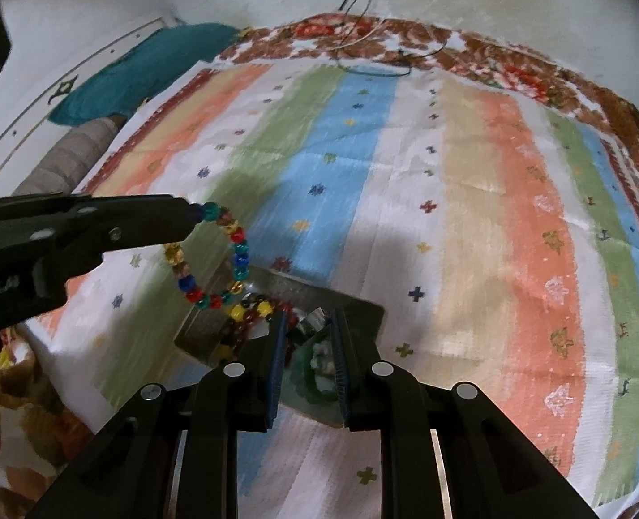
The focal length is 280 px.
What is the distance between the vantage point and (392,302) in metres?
0.255

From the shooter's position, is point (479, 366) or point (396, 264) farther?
point (396, 264)

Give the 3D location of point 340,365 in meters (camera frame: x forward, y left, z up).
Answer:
(0.086, -0.007, -0.035)

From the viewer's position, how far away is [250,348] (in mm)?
92

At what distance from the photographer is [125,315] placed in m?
0.260

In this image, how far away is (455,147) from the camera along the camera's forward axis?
36.3 cm

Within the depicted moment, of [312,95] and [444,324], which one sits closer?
[444,324]

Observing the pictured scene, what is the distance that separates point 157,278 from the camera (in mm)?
285

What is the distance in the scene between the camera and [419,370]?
21.5cm

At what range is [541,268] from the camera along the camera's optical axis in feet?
0.824

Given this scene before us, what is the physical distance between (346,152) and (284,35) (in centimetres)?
70.1

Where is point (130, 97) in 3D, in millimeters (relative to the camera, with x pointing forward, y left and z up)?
(523, 514, 440)

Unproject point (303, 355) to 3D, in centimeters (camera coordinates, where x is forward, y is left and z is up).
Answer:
(23.5, 1.4, -8.5)

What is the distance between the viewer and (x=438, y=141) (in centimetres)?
37.0

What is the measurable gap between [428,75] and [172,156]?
1.925 feet

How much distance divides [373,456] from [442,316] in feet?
0.462

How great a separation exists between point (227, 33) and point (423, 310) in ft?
3.483

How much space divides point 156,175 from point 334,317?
0.436 m

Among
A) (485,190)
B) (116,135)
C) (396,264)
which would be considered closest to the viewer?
(396,264)

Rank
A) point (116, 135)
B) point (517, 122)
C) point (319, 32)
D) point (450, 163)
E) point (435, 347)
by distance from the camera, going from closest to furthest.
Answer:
1. point (435, 347)
2. point (450, 163)
3. point (517, 122)
4. point (116, 135)
5. point (319, 32)

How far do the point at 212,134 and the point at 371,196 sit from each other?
326 millimetres

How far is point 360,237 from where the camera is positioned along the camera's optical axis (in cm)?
29.7

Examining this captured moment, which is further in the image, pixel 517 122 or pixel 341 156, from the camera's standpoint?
pixel 517 122
